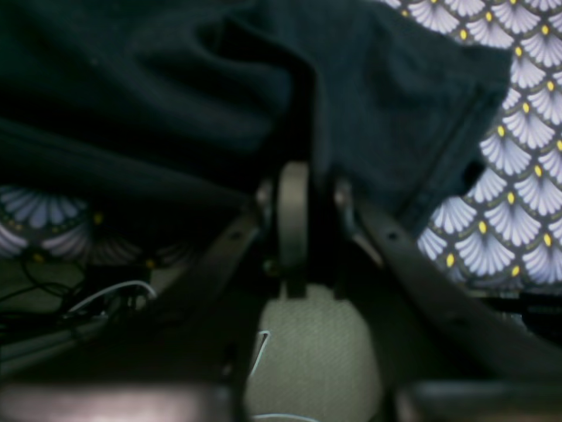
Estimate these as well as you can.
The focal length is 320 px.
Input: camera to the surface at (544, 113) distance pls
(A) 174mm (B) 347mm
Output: A
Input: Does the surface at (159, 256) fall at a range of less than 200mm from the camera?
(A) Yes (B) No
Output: A
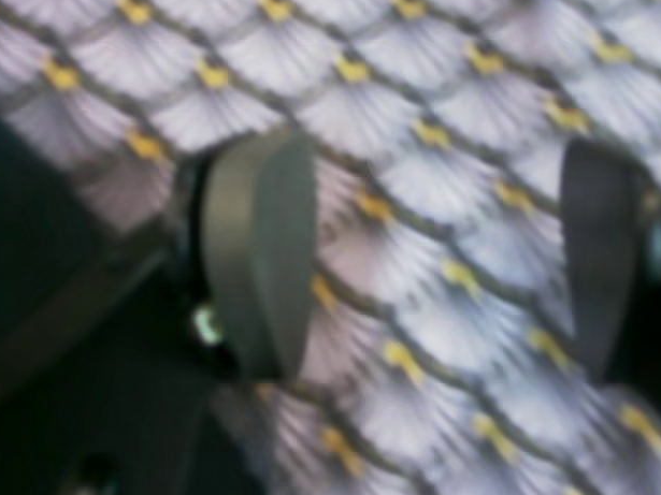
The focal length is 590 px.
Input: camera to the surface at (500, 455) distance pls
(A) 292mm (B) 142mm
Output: B
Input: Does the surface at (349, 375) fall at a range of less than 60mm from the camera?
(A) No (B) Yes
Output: A
